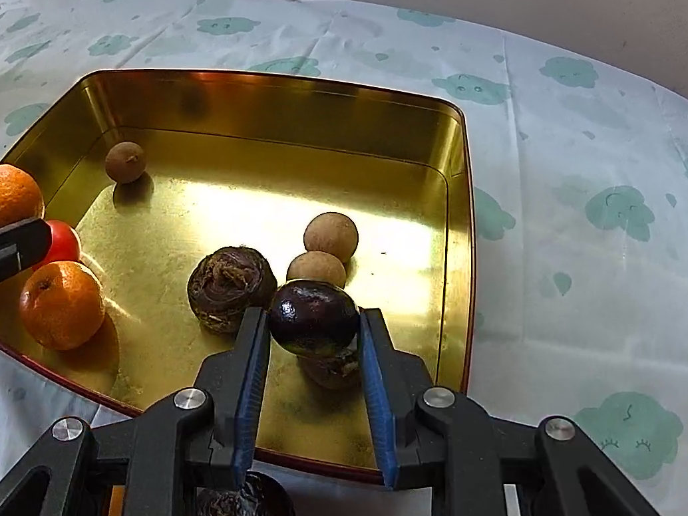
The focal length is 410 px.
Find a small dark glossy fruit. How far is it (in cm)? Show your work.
Position in the image: (312, 318)
Edge pixels: (268, 313), (358, 324)
Size in pixels = sqrt((358 - 268)**2 + (324 - 313)**2) = 91 px
Actual size ~ 2.6 cm
Distance from the camera = focal length * actual size / size in pixels = 410 * 2.6 / 91 = 11.7 cm
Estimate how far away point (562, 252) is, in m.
0.197
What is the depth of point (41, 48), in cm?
39.7
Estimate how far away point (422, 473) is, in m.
0.064
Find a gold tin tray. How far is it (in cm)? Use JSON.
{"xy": [249, 156], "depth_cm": 24.6}
